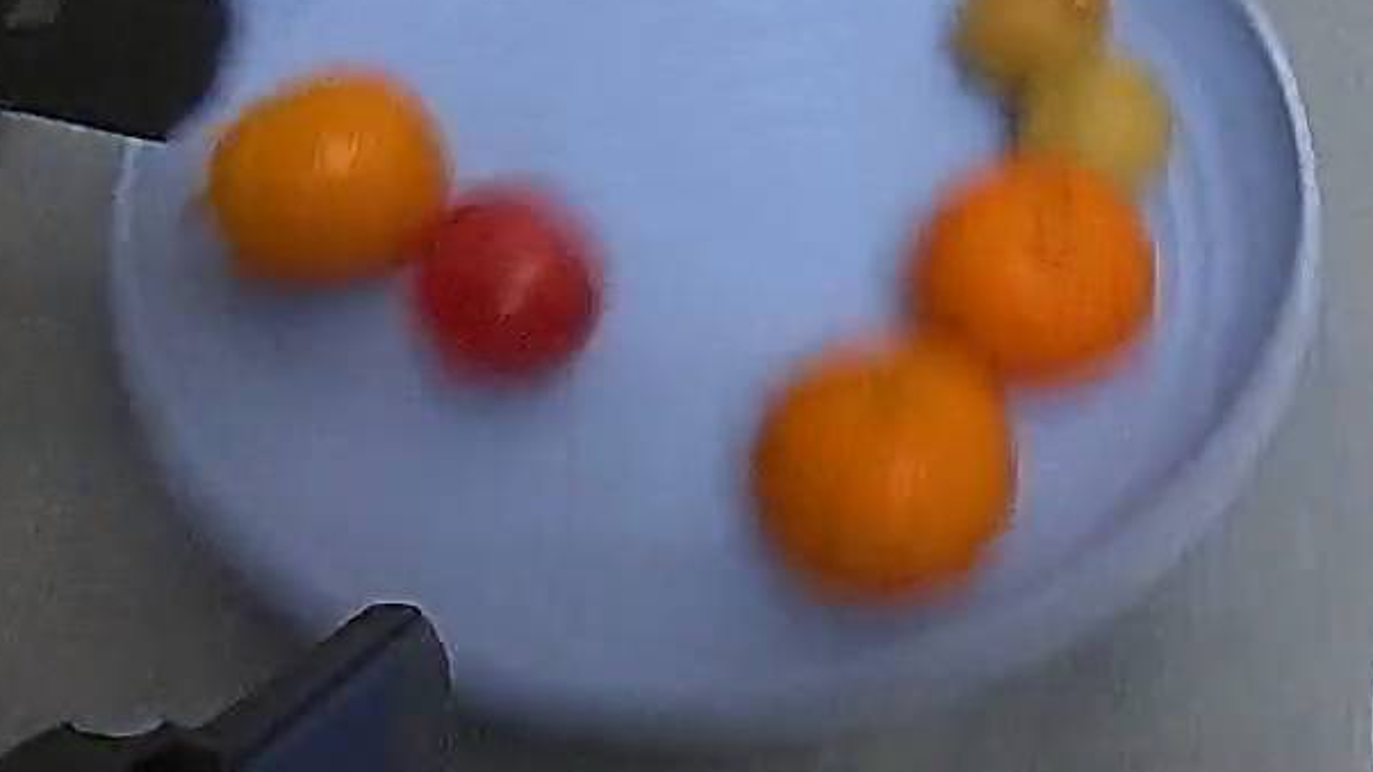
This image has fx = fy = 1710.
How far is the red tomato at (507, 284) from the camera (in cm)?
26.2
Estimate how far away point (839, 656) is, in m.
0.233
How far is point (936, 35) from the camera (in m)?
0.304
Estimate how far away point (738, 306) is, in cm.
27.1
